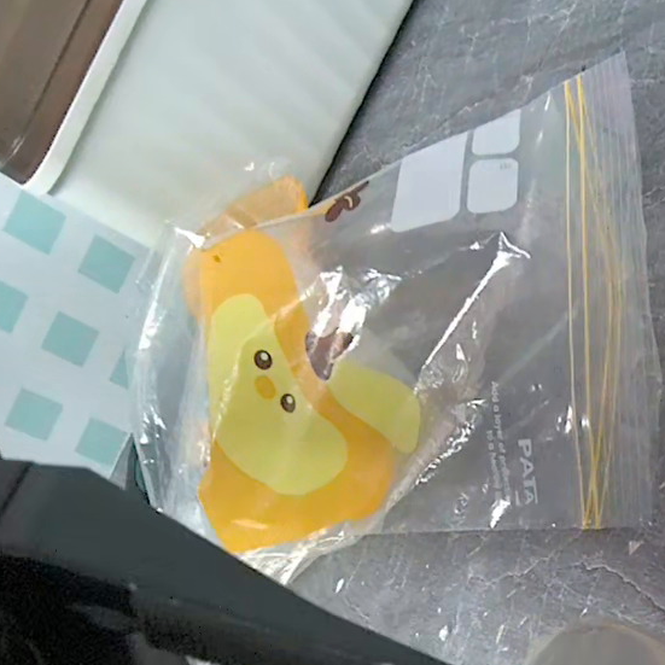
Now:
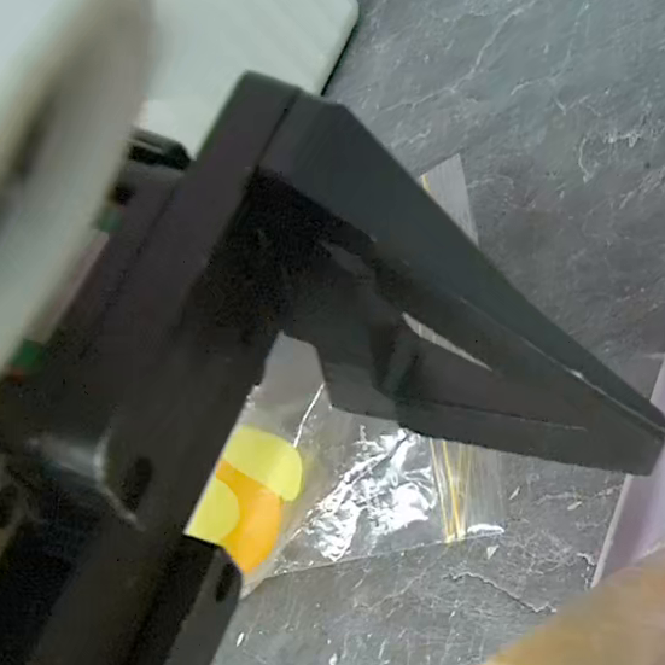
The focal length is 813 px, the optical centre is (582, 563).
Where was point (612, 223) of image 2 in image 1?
out of view
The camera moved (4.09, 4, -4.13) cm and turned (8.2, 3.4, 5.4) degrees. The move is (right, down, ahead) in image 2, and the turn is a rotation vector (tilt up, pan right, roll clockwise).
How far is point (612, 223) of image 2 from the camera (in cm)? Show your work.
In image 1: out of view, so can't triangulate
Depth ≈ 36.1 cm
